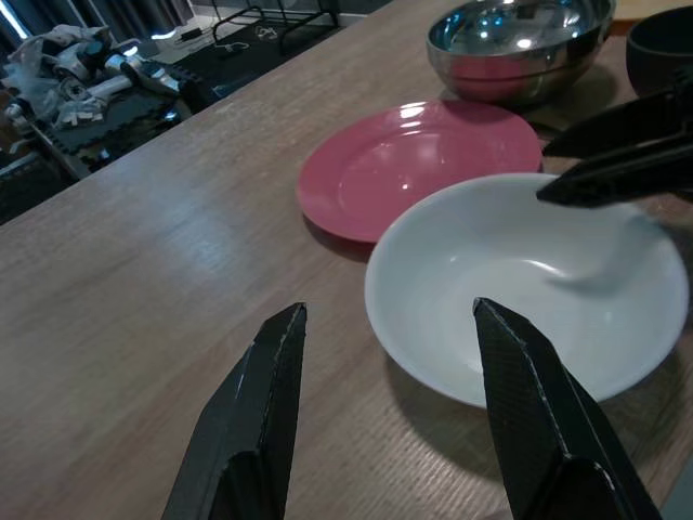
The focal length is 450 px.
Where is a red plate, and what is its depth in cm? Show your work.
Position in the image: (409, 151)
Endpoints: (302, 209), (516, 116)
Span in pixels = sqrt((516 - 302)^2 + (209 - 116)^2) = 233 px
True span ≈ 20.5 cm
Distance = focal length * true span / span in pixels = 450 * 20.5 / 233 = 39.6 cm
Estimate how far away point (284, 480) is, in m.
0.079
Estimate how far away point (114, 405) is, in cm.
29.6
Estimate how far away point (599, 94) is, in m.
0.410
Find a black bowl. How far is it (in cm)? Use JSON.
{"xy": [648, 64], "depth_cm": 33.9}
